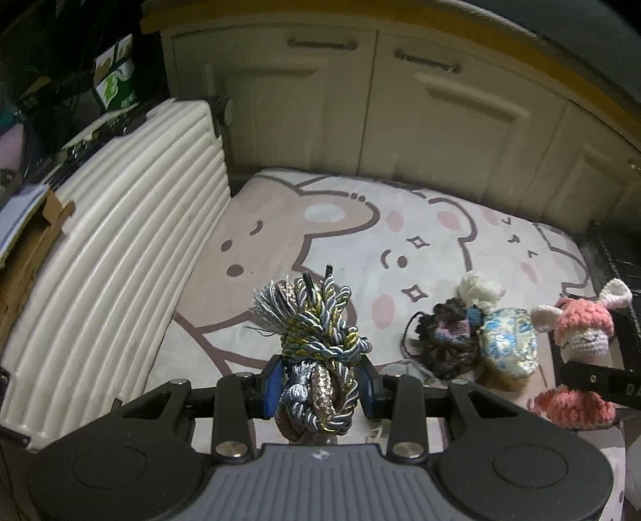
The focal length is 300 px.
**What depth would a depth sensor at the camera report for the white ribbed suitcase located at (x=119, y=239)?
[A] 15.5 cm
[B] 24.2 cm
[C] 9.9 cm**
[B]

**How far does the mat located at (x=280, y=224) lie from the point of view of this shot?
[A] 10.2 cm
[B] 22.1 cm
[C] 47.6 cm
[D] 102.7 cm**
[C]

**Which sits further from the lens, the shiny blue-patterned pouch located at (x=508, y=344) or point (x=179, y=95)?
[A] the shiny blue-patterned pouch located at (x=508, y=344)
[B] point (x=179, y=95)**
[B]

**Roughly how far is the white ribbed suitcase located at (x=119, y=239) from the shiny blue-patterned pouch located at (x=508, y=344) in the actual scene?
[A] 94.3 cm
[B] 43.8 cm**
[B]

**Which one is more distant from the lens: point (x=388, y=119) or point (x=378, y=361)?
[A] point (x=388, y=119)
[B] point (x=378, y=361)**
[A]

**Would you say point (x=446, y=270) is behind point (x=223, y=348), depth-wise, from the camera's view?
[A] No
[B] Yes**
[B]

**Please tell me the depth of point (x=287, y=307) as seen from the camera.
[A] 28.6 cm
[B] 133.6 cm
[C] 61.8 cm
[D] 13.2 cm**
[D]

